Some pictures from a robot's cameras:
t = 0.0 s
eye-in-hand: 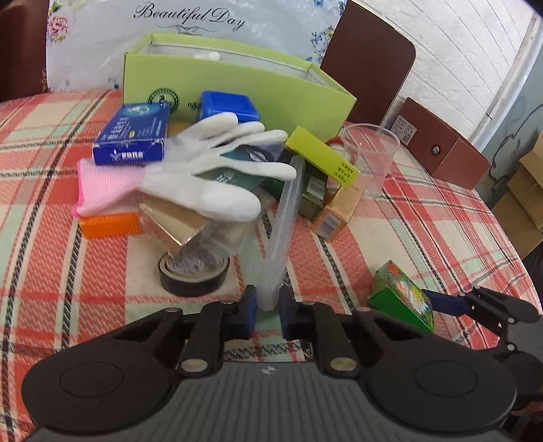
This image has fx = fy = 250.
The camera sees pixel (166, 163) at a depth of 7 inches.
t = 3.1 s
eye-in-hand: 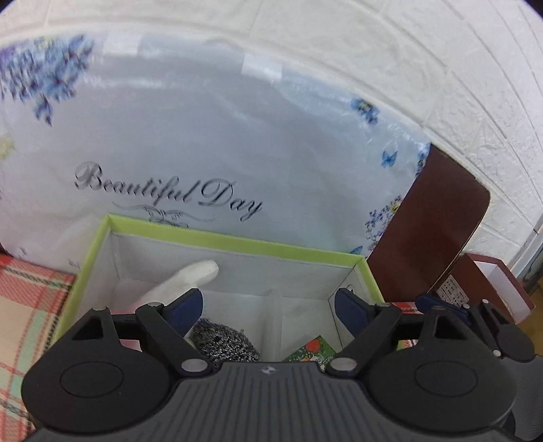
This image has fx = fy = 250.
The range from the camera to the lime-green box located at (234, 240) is 9 inches.
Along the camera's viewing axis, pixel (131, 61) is 5 inches out.
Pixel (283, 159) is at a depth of 8 inches.
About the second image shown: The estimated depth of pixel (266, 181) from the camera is 8 inches.
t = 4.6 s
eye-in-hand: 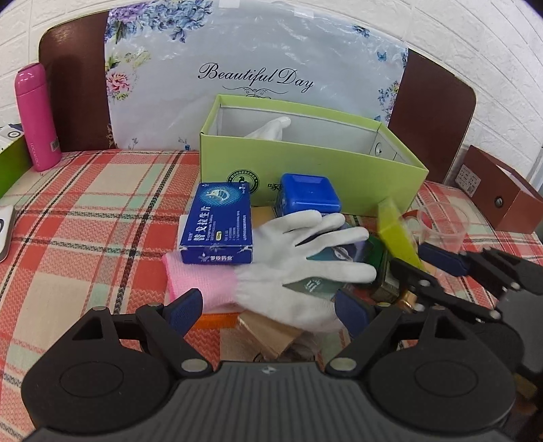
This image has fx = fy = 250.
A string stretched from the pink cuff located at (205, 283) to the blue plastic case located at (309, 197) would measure 5 inches.
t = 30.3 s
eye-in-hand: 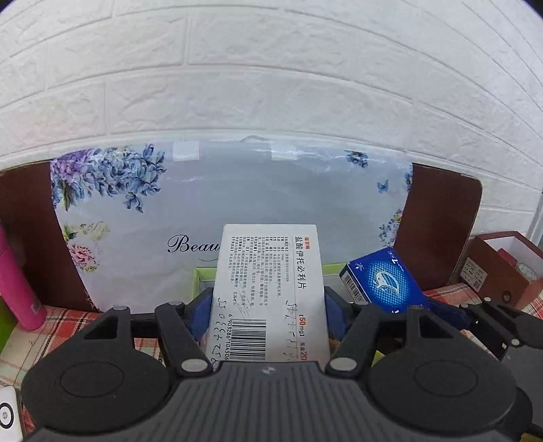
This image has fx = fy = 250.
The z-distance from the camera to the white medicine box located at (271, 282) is 6 inches.
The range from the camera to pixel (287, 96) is 10 inches.
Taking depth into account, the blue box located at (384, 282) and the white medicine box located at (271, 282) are 4 inches apart.
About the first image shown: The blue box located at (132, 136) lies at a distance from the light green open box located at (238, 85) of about 5 inches.
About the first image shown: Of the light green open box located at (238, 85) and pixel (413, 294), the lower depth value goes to pixel (413, 294).
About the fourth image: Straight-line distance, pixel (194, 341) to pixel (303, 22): 12 inches.
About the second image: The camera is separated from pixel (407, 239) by 12 inches.
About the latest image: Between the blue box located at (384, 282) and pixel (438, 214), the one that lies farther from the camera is pixel (438, 214).
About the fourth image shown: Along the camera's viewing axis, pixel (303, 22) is 9 inches out.
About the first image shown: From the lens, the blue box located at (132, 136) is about 6 inches away.
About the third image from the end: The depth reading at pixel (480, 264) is 17 inches.
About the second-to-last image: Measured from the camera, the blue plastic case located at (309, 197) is 9 inches away.
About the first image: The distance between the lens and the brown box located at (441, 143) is 17 inches.
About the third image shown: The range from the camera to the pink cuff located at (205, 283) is 7 inches.
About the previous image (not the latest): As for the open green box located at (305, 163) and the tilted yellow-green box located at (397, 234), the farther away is the open green box.
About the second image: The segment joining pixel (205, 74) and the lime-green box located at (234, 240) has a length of 6 inches.
